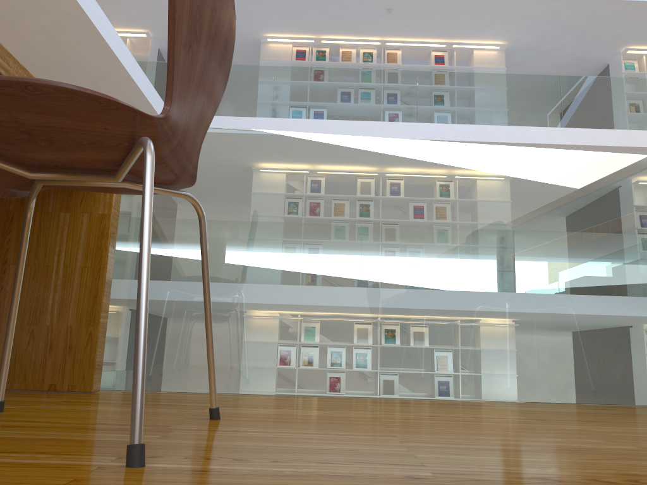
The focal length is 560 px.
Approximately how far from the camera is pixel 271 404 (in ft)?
4.09

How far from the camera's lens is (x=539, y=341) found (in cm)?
162

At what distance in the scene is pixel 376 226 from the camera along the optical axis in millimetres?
1646

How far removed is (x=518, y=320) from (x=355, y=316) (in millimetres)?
477

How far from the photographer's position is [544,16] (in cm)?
763

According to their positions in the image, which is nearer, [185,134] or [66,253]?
[185,134]

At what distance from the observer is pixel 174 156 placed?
31.3 inches

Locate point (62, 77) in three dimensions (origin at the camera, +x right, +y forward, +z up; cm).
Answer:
(-269, 577, 170)

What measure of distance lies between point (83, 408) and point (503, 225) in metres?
1.23

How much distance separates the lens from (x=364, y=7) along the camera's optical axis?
24.9ft

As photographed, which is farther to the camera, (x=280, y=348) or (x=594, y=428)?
(x=280, y=348)

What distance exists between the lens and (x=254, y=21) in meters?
7.97

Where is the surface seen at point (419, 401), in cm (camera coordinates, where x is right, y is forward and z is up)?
(26, 150, -42)

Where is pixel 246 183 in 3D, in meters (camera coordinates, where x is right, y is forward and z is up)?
(-0.23, 1.64, 0.17)

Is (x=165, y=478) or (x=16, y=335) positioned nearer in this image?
(x=165, y=478)

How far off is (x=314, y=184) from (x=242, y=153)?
231 millimetres

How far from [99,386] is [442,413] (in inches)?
33.6

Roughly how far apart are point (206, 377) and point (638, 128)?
7.17 meters

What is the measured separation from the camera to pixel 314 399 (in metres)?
1.44

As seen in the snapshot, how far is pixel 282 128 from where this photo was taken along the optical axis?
6.86m

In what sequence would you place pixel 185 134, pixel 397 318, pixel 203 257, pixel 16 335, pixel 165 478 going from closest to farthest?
pixel 165 478 → pixel 185 134 → pixel 203 257 → pixel 16 335 → pixel 397 318

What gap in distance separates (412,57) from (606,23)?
270 centimetres

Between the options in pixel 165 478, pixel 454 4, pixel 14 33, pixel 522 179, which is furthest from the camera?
pixel 454 4
